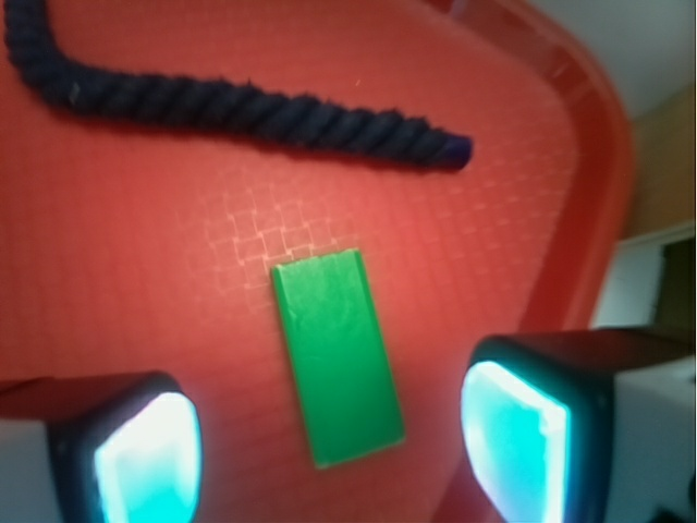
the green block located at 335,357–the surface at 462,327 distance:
0.053 meters
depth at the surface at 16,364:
0.102 meters
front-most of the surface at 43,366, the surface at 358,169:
the surface at 43,366
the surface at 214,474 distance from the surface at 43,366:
0.062 meters
